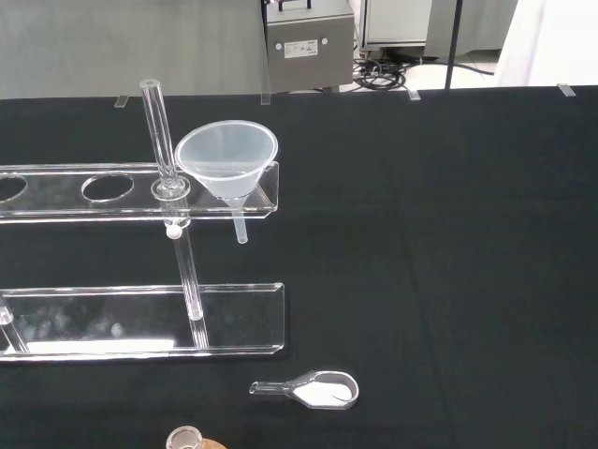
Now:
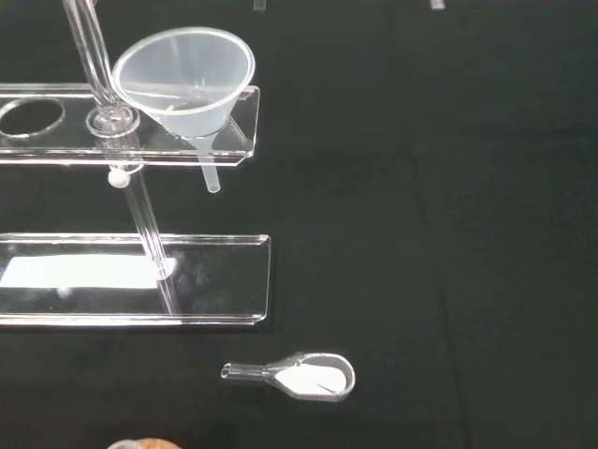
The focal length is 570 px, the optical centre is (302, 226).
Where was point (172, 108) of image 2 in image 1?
[216, 176]
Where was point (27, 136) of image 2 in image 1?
[106, 201]
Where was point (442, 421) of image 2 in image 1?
[430, 423]
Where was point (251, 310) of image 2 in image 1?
[271, 342]
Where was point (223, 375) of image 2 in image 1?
[251, 391]
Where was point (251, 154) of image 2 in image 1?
[275, 209]
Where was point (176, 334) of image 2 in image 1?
[210, 363]
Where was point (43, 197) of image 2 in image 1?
[95, 259]
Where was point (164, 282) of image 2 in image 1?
[197, 322]
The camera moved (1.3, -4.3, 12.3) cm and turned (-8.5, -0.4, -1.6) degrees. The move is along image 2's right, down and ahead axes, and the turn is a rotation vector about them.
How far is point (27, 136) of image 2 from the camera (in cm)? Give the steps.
Same point in image 1: (106, 201)
Lens distortion: small
Corrected for the turn = (106, 201) rotated by (8.5, 0.4, 1.6) degrees = (109, 110)
Parallax in x = 109 - 27 = 82 px
Pixels from centre = 109 - 302 = -193 px
Depth = (focal length * move right - pixels from centre * move ahead) / parallax = (570 * 1.3 - (-193) * 12.3) / 82 = (741 - (-2373.9)) / 82 = 3114.9 / 82 = 38.0 cm
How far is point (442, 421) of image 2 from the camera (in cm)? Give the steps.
Same point in image 1: (430, 423)
Lens distortion: small
Corrected for the turn = (430, 423) rotated by (8.5, 0.4, 1.6) degrees = (425, 336)
Parallax in y = 336 - 421 = -85 px
Pixels from centre = 336 - 226 = 110 px
Depth = (focal length * move down - pixels from centre * move ahead) / parallax = (570 * (-4.3) - 110 * 12.3) / (-85) = (-2451 - 1353) / (-85) = -3804 / (-85) = 44.8 cm
